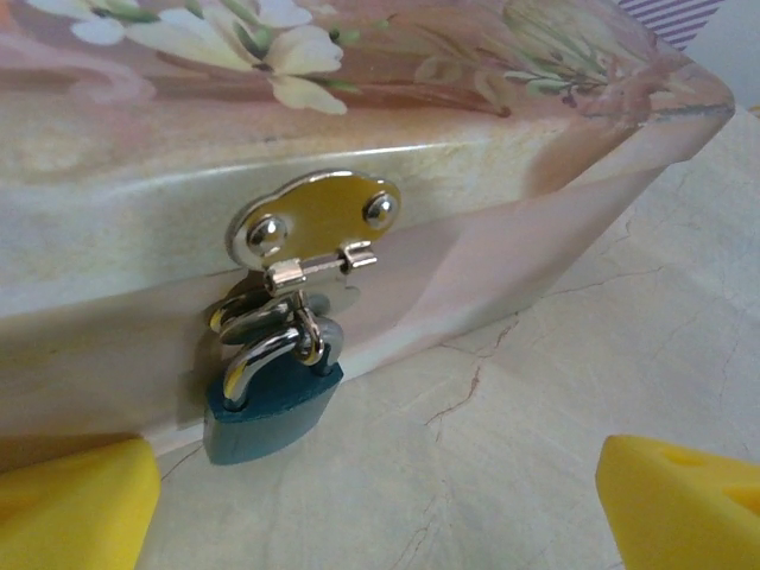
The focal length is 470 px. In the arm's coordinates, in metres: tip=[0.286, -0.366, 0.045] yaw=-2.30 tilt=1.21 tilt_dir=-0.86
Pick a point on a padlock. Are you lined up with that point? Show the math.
Padlock: at (271, 410)
Spot straight below the gripper: (343, 500)
Error right in the picture ≈ -0.022 m
Error up in the picture ≈ 0.006 m
Picture right, in the arm's axes = (cos(yaw), sin(yaw)) = (cos(-2.30), sin(-2.30)) = (-0.666, -0.746)
Picture up, in the arm's axes = (-sin(yaw), cos(yaw)) = (0.746, -0.666)
Move = error right * picture right + error up * picture up = -0.022 * (-0.666, -0.746) + 0.006 * (0.746, -0.666) = (0.019, 0.012) m
New position = tip + move = (0.286, -0.366) + (0.019, 0.012) = (0.305, -0.354) m
Length of the move = sqrt(0.019^2 + 0.012^2) = 0.022 m
Lined up (within 0.02 m)? 0.022 >= 0.02, so no
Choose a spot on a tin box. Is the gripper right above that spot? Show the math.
Tin box: at (393, 107)
Spot straight below the gripper: (343, 500)
Error right in the picture ≈ -0.017 m, after correcting for the viewing angle (in raw pixels, the point is right of the landing spot)
Error up in the picture ≈ 0.025 m
Picture right, in the arm's axes = (cos(yaw), sin(yaw)) = (cos(-2.30), sin(-2.30)) = (-0.666, -0.746)
Picture up, in the arm's axes = (-sin(yaw), cos(yaw)) = (0.746, -0.666)
Move = error right * picture right + error up * picture up = -0.017 * (-0.666, -0.746) + 0.025 * (0.746, -0.666) = (0.030, -0.004) m
New position = tip + move = (0.286, -0.366) + (0.030, -0.004) = (0.316, -0.370) m
Length of the move = sqrt(0.030^2 + (-0.004)^2) = 0.030 m
Lined up (within 0.02 m)? 0.030 >= 0.02, so no
